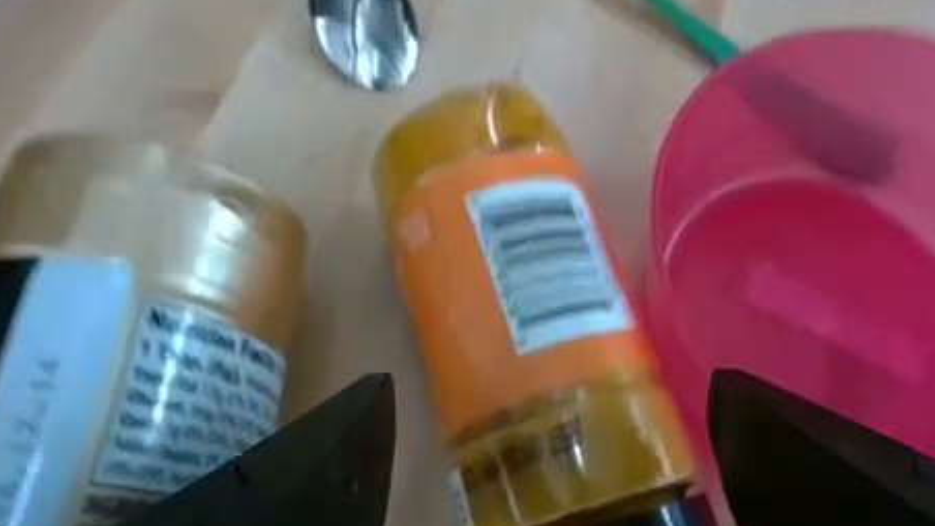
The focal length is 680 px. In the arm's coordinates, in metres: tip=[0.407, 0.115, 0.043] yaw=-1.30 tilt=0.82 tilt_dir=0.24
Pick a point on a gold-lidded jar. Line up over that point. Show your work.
Gold-lidded jar: at (116, 382)
Spot straight below the gripper: (566, 414)
Offset right in the picture ≈ -0.069 m
Offset up in the picture ≈ 0.001 m
Picture right, in the arm's axes = (cos(yaw), sin(yaw)) = (cos(-1.30), sin(-1.30)) = (0.267, -0.964)
Picture up, in the arm's axes = (-sin(yaw), cos(yaw)) = (0.964, 0.267)
Move = offset right × picture right + offset up × picture up = -0.069 × (0.267, -0.964) + 0.001 × (0.964, 0.267) = (-0.017, 0.067) m
Target = tip + move = (0.407, 0.115) + (-0.017, 0.067) = (0.390, 0.182) m
Distance to move = √((-0.017)² + 0.067²) = 0.069 m
Already lined up (within 0.02 m)? 0.069 ≥ 0.02, so no
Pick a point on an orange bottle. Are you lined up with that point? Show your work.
Orange bottle: at (538, 330)
Spot straight below the gripper: (566, 414)
Offset right in the picture ≈ -0.004 m
Offset up in the picture ≈ 0.015 m
Picture right, in the arm's axes = (cos(yaw), sin(yaw)) = (cos(-1.30), sin(-1.30)) = (0.267, -0.964)
Picture up, in the arm's axes = (-sin(yaw), cos(yaw)) = (0.964, 0.267)
Move = offset right × picture right + offset up × picture up = -0.004 × (0.267, -0.964) + 0.015 × (0.964, 0.267) = (0.013, 0.008) m
Target = tip + move = (0.407, 0.115) + (0.013, 0.008) = (0.420, 0.123) m
Distance to move = √(0.013² + 0.008²) = 0.015 m
Lined up (within 0.02 m)? 0.015 < 0.02, so yes
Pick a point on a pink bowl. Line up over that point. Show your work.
Pink bowl: at (861, 280)
Spot straight below the gripper: (566, 414)
Offset right in the picture ≈ 0.088 m
Offset up in the picture ≈ 0.052 m
Picture right, in the arm's axes = (cos(yaw), sin(yaw)) = (cos(-1.30), sin(-1.30)) = (0.267, -0.964)
Picture up, in the arm's axes = (-sin(yaw), cos(yaw)) = (0.964, 0.267)
Move = offset right × picture right + offset up × picture up = 0.088 × (0.267, -0.964) + 0.052 × (0.964, 0.267) = (0.074, -0.071) m
Target = tip + move = (0.407, 0.115) + (0.074, -0.071) = (0.481, 0.044) m
Distance to move = √(0.074² + (-0.071)²) = 0.103 m
Already lined up (within 0.02 m)? 0.103 ≥ 0.02, so no
